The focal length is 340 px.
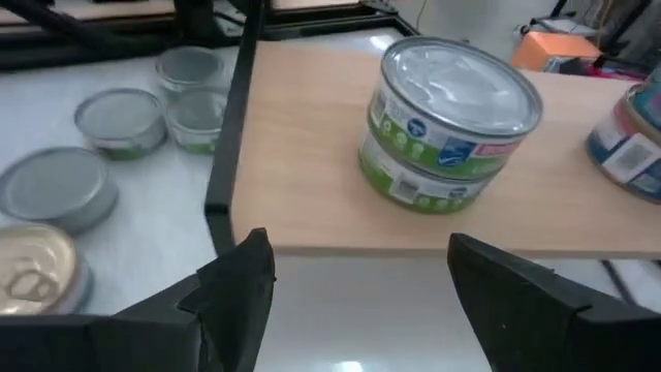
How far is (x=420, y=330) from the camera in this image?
0.997 feet

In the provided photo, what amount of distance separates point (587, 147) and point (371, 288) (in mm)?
216

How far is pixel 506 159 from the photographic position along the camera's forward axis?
170 mm

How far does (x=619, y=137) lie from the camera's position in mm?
220

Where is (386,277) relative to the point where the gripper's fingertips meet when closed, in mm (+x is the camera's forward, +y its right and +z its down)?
(225, 41, 72)

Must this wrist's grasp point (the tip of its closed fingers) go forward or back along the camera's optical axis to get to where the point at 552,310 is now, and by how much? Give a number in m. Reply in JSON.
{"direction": "back", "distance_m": 0.047}

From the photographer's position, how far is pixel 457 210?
7.81 inches

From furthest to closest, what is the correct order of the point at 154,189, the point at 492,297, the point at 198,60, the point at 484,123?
the point at 198,60 > the point at 154,189 > the point at 484,123 > the point at 492,297

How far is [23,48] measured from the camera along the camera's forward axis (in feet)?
1.488

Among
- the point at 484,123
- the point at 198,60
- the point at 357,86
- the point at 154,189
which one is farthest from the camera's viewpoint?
the point at 198,60

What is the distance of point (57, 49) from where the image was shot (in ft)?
1.497

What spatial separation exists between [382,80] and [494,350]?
134 mm

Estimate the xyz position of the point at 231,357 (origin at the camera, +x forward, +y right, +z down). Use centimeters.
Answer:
(7.1, -2.2, 3.7)

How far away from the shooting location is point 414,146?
168 millimetres

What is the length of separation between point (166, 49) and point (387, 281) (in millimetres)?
466

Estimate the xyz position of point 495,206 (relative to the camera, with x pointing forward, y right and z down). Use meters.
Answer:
(0.214, 0.103, 0.012)

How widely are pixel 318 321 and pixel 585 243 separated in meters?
0.210

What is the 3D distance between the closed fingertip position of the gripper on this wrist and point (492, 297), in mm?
40

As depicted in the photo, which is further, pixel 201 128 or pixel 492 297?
pixel 201 128

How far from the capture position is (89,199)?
0.300m

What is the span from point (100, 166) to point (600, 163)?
42.7cm

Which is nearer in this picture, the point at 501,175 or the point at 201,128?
the point at 501,175

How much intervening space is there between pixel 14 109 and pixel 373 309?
483 mm

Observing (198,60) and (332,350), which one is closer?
(332,350)

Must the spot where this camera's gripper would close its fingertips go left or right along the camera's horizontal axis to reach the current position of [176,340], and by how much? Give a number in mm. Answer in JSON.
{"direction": "left", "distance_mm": 35}

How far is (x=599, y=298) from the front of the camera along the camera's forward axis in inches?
2.46

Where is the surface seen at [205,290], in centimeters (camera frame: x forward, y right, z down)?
(6.6, -2.6, 2.1)
